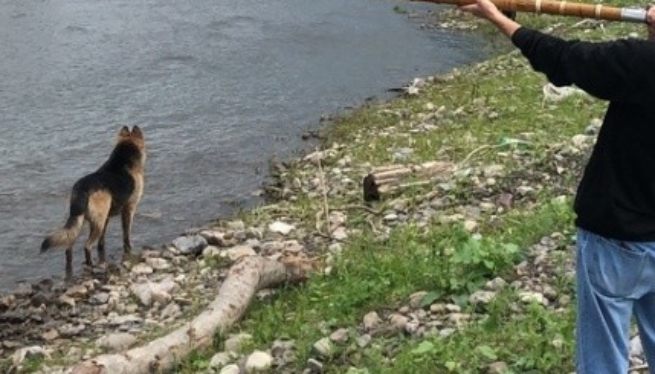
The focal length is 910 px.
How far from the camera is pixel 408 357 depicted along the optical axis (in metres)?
6.40

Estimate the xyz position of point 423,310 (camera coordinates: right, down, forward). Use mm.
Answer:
(794, 1019, 7524)

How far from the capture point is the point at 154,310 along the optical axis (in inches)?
378

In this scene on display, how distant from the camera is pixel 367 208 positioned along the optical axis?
1128 cm

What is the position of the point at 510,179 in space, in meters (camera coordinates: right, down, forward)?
(2.16, -0.09, 10.72)

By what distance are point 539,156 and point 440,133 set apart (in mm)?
3610

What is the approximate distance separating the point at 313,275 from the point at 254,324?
39.0 inches

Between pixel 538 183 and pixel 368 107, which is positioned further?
pixel 368 107

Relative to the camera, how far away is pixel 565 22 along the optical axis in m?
22.3

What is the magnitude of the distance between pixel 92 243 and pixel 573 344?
674cm

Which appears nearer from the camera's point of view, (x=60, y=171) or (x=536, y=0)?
(x=536, y=0)

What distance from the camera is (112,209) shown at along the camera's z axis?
1135 cm

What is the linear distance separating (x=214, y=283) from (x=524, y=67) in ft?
35.3

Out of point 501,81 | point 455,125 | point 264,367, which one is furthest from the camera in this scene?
point 501,81

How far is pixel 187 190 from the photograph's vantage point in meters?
14.6

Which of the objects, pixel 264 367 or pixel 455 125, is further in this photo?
pixel 455 125

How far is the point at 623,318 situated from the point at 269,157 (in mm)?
11849

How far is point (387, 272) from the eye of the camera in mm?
8305

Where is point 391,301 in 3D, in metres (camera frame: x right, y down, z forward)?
(0.56, 0.99, 7.90)

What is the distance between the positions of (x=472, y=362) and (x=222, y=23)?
2627 cm

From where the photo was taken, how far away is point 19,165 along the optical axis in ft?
51.6

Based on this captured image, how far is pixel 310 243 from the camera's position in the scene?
10.6 m

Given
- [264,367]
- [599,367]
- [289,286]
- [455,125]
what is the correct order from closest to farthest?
[599,367]
[264,367]
[289,286]
[455,125]
